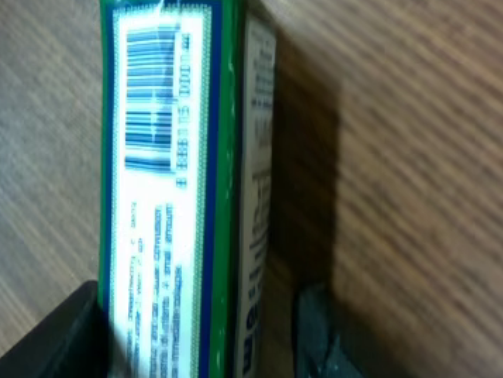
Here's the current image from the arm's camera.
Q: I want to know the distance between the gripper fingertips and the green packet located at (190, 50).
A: The green packet located at (190, 50) is located 5.3cm from the end effector's fingertips.
